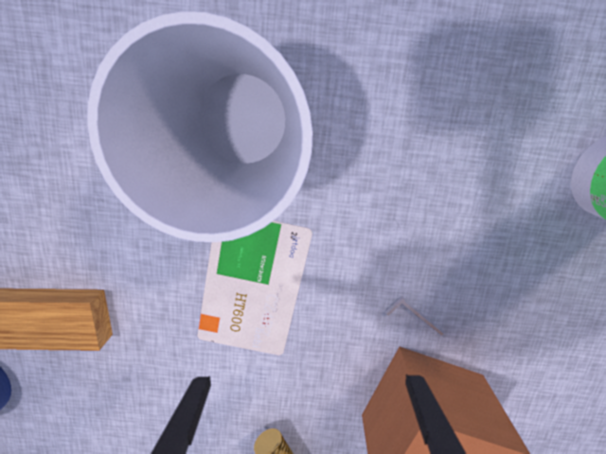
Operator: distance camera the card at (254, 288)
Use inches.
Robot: The depth is 9.0 inches.
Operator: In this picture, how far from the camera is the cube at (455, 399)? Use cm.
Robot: Looks like 21.1 centimetres.
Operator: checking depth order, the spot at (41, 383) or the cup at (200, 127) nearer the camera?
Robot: Pretty sure it's the cup at (200, 127).
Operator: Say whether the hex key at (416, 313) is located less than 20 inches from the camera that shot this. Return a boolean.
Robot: true
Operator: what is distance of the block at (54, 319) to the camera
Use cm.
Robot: Roughly 22.1 centimetres from the viewpoint.
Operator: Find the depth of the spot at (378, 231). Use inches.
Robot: It's roughly 8.5 inches from the lens.
